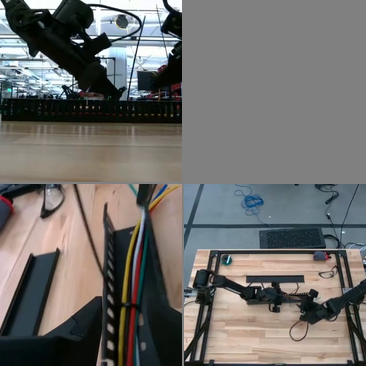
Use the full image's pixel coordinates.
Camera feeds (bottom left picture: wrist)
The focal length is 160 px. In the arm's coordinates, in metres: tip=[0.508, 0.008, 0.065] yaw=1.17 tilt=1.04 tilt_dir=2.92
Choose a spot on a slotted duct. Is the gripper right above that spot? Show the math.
Slotted duct: pixel (110, 291)
Spot straight below the gripper: (142, 333)
Gap right in the picture ≈ -0.025 m
Gap up in the picture ≈ 0.041 m
Picture right, in the arm's axes = (cos(yaw), sin(yaw)) = (cos(1.17), sin(1.17)) = (0.390, 0.921)
Picture up, in the arm's axes = (-sin(yaw), cos(yaw)) = (-0.921, 0.390)
Move = gap right * picture right + gap up * picture up = -0.025 * (0.390, 0.921) + 0.041 * (-0.921, 0.390) = (-0.048, -0.007) m
New position = tip + move = (0.508, 0.008) + (-0.048, -0.007) = (0.460, 0.001) m
Length of the move = sqrt((-0.048)^2 + (-0.007)^2) = 0.049 m
Lined up (within 0.02 m)? 0.049 >= 0.02, so no
